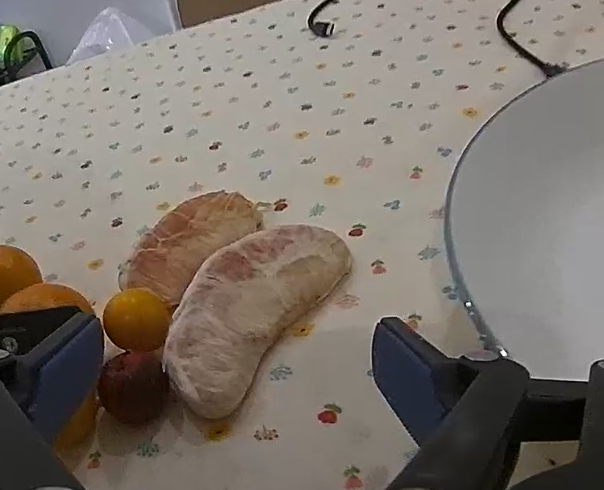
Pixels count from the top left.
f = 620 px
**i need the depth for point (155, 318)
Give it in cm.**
About 22.6 centimeters.

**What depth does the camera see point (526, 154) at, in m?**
I'd estimate 0.223 meters.

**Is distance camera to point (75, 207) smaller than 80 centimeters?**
yes

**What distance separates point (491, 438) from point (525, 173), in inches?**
The distance is about 6.5 inches.

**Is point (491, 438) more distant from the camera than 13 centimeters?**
no

